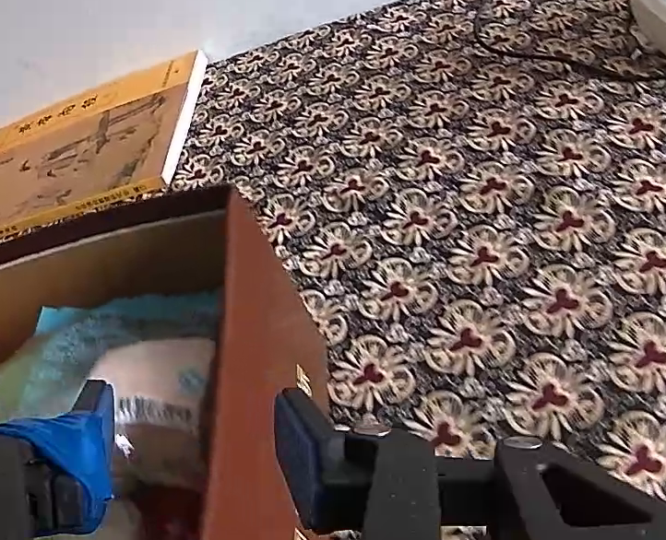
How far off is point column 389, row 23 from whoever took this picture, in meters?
0.544 meters or so.
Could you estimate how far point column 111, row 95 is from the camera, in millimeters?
Roughly 613 millimeters.
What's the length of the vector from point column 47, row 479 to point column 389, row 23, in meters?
Around 0.520 meters.
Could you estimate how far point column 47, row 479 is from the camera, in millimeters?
It's about 88 millimeters away.
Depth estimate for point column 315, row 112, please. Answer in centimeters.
I'd say 49.6 centimeters.
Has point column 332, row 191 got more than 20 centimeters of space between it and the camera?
Yes.
